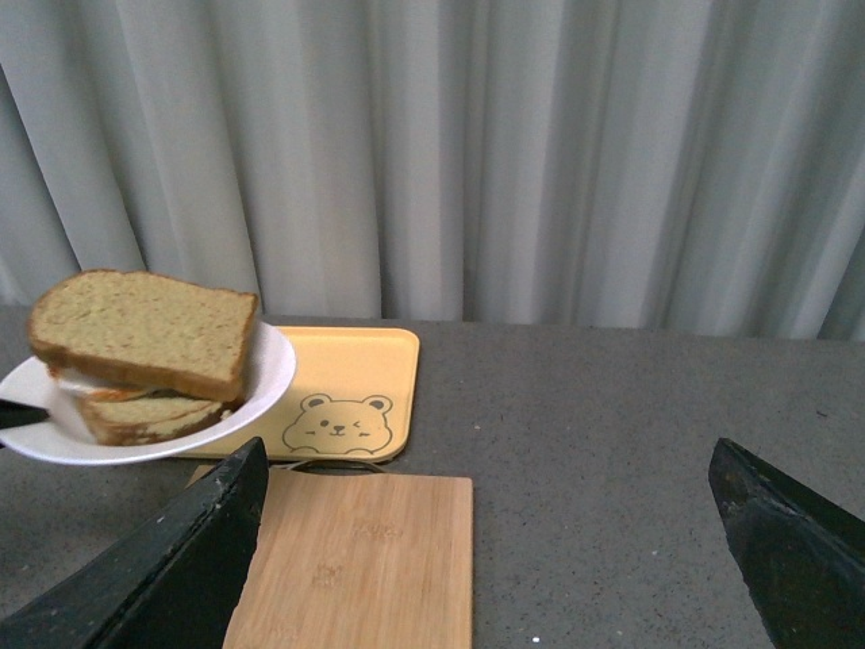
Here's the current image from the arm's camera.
the raised plate at 264,386 distance from fingertips:
33.7 cm
